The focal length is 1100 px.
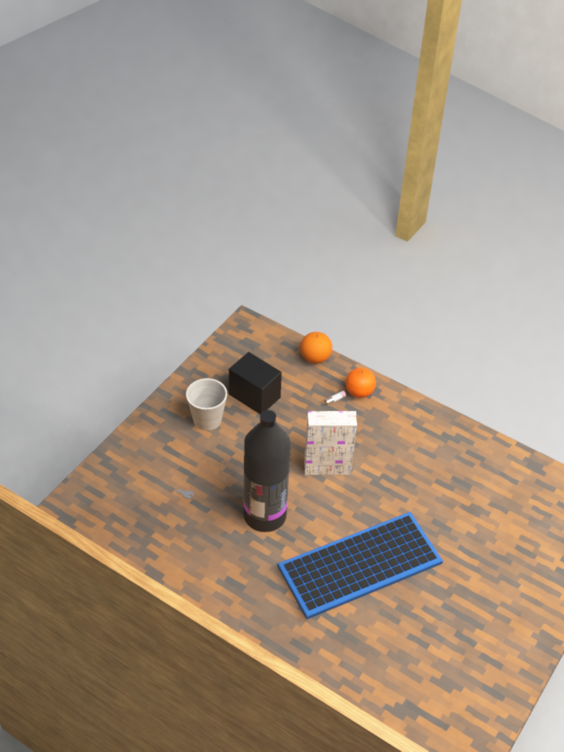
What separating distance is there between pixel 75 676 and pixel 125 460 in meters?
0.49

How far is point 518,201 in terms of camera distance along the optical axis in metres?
3.98

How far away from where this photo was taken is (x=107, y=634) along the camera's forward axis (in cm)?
180.1

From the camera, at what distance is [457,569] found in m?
2.18

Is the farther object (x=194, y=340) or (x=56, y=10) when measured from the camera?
(x=56, y=10)

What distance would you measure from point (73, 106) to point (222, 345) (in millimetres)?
2089

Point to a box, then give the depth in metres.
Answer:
(330, 443), 2.252 metres

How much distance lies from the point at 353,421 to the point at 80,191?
2074 millimetres

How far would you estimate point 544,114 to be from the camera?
4304 mm

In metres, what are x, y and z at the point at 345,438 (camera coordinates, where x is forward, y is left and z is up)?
(2.243, -0.129, -0.128)

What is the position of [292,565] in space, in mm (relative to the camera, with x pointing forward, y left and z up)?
(2159, -21, -370)

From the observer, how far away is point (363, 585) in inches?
83.97

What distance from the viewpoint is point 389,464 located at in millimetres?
2355

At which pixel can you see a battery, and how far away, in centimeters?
(335, 398), 246.0 centimeters

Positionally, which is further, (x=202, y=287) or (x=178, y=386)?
(x=202, y=287)

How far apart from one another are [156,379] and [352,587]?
1.38 meters

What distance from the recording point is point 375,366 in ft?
11.19

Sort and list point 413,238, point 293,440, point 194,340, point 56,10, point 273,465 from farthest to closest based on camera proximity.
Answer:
point 56,10, point 413,238, point 194,340, point 293,440, point 273,465

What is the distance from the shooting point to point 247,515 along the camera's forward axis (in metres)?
2.22
